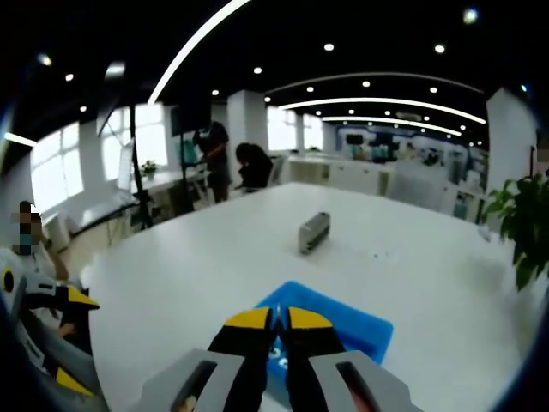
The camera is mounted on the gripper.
point (370, 166) camera distance: 229 centimetres.
point (259, 204) range from camera: 77 centimetres.
point (315, 144) distance from lens: 543 centimetres.
camera range to point (197, 178): 191 centimetres.
point (403, 116) vs point (145, 102) closest: Point (145, 102).
